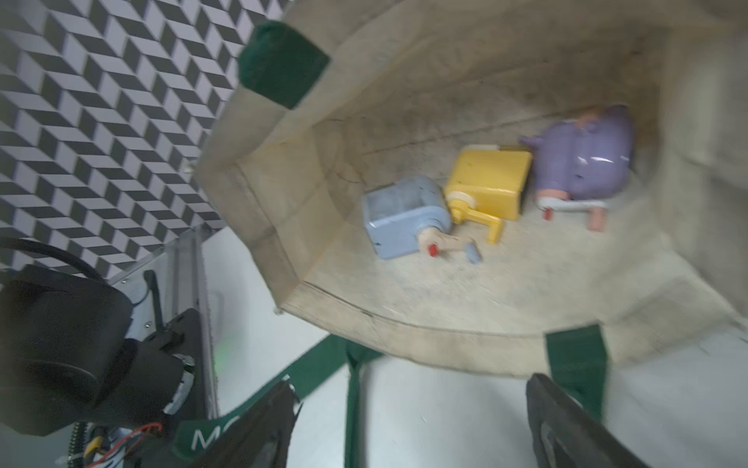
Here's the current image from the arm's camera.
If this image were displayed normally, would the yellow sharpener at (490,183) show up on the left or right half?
right
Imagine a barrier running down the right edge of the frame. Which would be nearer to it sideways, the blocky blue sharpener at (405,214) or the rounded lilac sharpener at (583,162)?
the rounded lilac sharpener
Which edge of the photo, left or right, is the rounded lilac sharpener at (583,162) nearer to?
right
